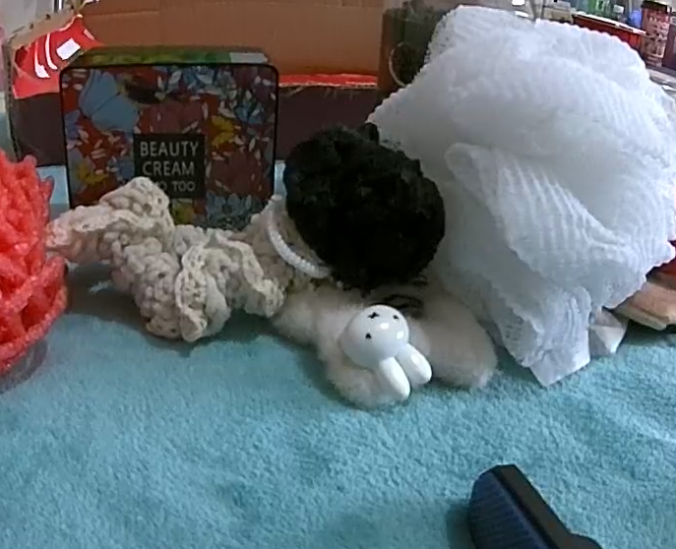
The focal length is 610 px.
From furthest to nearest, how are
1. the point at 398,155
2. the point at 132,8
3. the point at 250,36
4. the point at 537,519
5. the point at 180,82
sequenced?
the point at 250,36
the point at 132,8
the point at 180,82
the point at 398,155
the point at 537,519

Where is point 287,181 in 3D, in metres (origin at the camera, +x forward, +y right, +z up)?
(0.152, -0.012, 0.024)

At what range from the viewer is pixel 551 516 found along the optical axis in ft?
0.29

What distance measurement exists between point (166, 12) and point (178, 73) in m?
0.36

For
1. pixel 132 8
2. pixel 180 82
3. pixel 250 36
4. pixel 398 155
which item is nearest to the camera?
pixel 398 155

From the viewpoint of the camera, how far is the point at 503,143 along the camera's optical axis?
0.447 ft

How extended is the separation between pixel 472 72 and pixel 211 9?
1.345ft

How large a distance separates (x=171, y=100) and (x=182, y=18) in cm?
35.8

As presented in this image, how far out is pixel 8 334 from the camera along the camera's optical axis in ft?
0.38

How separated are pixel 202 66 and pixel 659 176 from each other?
0.13 meters

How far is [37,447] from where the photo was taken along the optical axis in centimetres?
11.0

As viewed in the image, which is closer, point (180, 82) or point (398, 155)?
point (398, 155)

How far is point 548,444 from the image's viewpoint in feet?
0.43

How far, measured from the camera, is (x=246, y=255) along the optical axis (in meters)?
0.15

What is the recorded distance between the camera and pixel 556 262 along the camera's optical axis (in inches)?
5.13

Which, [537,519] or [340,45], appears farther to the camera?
[340,45]

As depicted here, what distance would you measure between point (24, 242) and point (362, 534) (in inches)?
3.68

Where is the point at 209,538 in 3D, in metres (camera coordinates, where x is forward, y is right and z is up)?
(0.097, -0.021, -0.047)

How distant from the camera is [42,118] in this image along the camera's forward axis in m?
0.25

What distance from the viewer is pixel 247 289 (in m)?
0.15

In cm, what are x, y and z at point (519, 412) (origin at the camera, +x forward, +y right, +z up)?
(14.0, 4.5, -3.3)

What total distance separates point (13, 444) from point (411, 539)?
83mm
